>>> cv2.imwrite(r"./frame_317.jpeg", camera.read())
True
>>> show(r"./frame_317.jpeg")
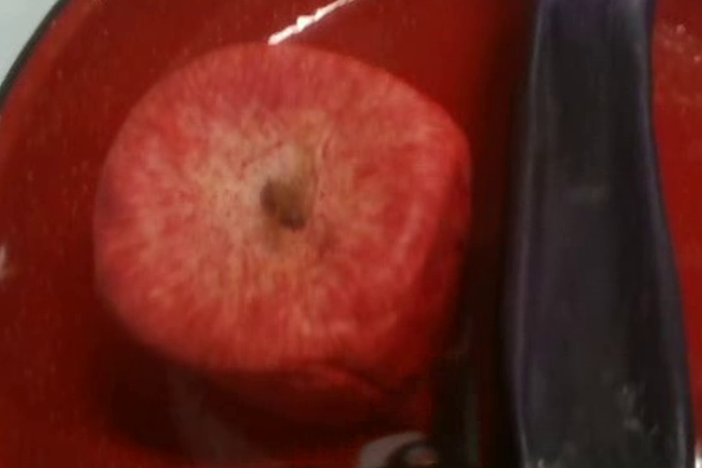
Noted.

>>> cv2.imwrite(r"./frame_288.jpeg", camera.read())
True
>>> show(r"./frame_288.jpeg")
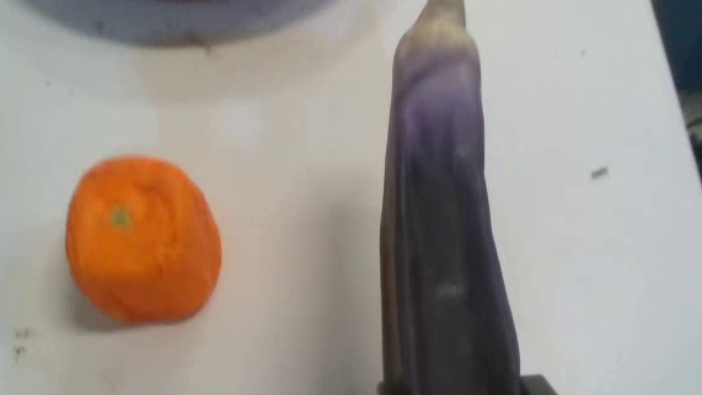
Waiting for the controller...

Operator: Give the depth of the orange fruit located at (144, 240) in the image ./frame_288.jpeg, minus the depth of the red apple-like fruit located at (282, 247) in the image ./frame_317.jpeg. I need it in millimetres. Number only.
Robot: 98
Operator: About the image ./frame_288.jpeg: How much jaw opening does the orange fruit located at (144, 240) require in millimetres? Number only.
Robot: 66
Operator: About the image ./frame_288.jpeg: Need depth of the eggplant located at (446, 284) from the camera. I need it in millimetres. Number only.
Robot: 175
